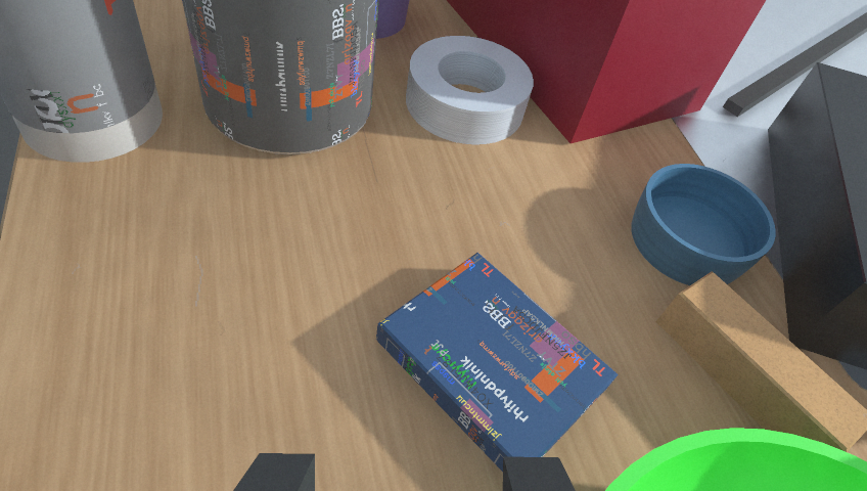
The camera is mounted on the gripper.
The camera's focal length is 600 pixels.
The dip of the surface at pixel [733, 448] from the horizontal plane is 75 deg.
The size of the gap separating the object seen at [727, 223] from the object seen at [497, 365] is 5.9 cm.
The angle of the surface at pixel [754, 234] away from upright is 5 deg.
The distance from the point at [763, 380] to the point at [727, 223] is 8.6 cm.
